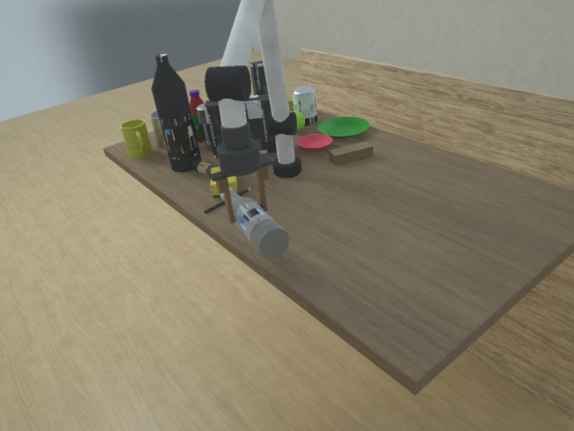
distance the bottle located at (258, 226) and the battery located at (202, 167)
Round it.
0.5 meters
Is the bottle located at (258, 226) in front of pixel (270, 144), as seen from the camera?
Yes
Where along the depth axis is the battery located at (202, 167), counting from the camera? Round it.
1.3 meters
How much is the distance from the can located at (306, 103) to pixel (204, 371)? Round it.
1.1 meters
What depth does the camera see the plate located at (343, 127) at? Round it.
1.5 meters
The can located at (306, 103) — depth? Round it.
1.5 meters
For this image, determine the depth of pixel (272, 138). Round it.
1.4 meters
Which is at less depth: pixel (161, 411) or pixel (496, 196)?
Pixel (496, 196)
